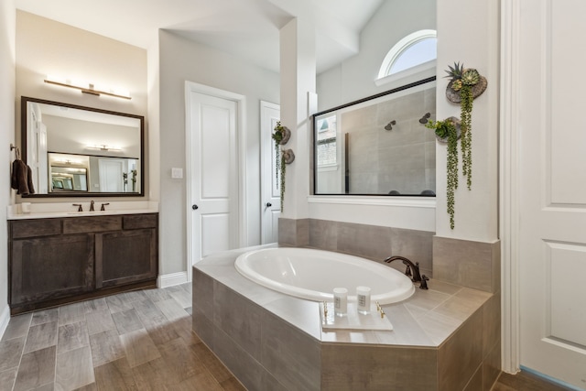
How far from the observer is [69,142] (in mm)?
2785

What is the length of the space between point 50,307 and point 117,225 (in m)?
0.85

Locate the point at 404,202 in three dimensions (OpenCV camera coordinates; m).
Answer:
(0.79, 0.05, 1.92)

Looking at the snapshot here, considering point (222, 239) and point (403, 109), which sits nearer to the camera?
point (403, 109)

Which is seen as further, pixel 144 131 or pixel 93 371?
pixel 144 131

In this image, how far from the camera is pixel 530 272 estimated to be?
146 cm

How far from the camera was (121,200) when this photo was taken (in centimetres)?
308

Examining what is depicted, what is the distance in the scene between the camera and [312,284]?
2072 mm

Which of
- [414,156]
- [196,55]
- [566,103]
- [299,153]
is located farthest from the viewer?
[196,55]

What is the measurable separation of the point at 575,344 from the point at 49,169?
4177 mm

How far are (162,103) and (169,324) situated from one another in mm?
2189

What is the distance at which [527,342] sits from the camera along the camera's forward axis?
1465 mm

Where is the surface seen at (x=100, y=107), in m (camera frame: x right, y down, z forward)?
(-2.13, -0.97, 2.98)

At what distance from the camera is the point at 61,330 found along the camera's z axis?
6.55 ft

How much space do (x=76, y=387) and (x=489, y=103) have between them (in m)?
2.61

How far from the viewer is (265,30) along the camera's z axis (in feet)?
9.47

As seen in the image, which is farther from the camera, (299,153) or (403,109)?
(299,153)

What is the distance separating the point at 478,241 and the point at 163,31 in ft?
11.2

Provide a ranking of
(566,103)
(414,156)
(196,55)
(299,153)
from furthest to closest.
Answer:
(196,55) → (299,153) → (414,156) → (566,103)

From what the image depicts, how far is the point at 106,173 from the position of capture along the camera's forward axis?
2998 mm

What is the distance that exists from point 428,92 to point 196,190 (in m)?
2.56

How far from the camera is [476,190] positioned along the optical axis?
4.80 ft

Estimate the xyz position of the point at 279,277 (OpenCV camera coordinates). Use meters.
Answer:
(-0.10, 0.65, 2.13)
